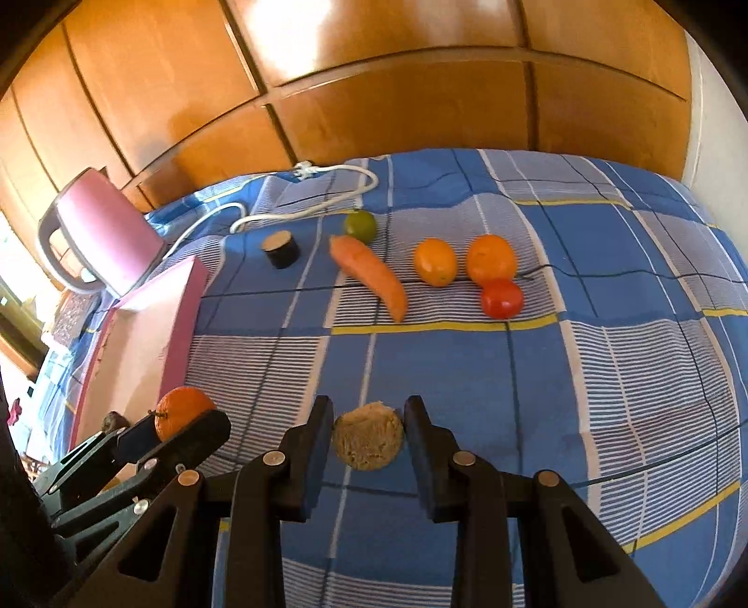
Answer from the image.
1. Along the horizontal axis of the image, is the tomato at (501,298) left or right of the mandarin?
right
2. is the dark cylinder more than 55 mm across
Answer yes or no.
no
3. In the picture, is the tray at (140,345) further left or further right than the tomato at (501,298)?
left
